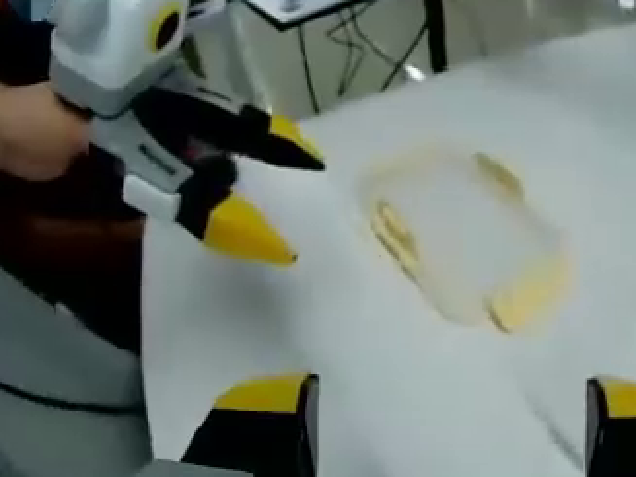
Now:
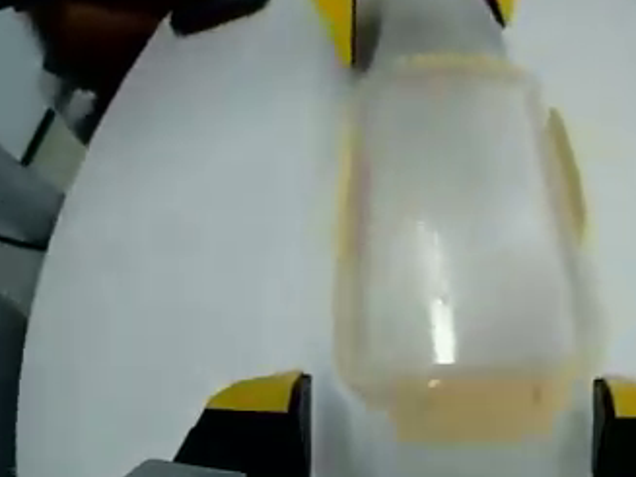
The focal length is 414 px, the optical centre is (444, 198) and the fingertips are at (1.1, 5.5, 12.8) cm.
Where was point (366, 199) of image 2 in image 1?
[415, 247]
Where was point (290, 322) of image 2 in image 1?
[399, 346]
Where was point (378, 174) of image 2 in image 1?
[413, 231]
